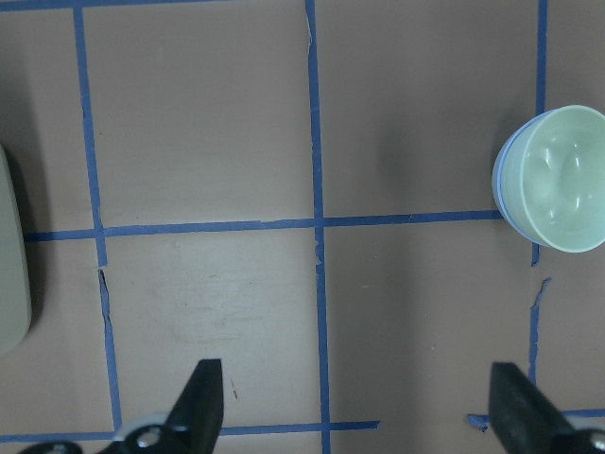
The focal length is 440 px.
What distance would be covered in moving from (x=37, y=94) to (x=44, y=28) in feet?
0.22

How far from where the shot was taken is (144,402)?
0.51 m

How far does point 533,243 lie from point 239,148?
0.34 metres

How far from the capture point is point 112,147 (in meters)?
0.47

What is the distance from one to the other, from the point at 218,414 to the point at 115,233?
0.39 meters

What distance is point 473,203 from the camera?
0.48 meters

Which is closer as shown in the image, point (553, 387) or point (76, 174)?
point (76, 174)

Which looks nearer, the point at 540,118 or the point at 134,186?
the point at 540,118

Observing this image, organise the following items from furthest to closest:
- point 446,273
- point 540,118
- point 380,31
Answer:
point 446,273, point 380,31, point 540,118

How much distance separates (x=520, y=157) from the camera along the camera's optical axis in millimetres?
403

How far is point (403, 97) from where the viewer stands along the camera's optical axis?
0.46 meters

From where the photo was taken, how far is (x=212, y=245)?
48.5 cm

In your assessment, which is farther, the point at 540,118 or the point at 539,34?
the point at 539,34

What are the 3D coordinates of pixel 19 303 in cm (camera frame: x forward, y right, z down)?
(46.5, -30.4, 7.9)

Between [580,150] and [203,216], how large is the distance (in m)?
0.40

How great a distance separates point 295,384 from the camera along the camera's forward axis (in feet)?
1.66

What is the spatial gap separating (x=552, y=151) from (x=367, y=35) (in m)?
0.23

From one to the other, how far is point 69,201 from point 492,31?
19.14 inches

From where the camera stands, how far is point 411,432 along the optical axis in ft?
1.69

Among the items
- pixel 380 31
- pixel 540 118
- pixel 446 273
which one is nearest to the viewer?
pixel 540 118

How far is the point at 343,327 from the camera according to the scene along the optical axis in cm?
49.7

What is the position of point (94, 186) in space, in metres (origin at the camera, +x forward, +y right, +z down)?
(0.476, -0.229, -0.046)

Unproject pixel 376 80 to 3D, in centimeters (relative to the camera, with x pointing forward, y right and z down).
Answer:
(46.2, 7.6, -15.6)
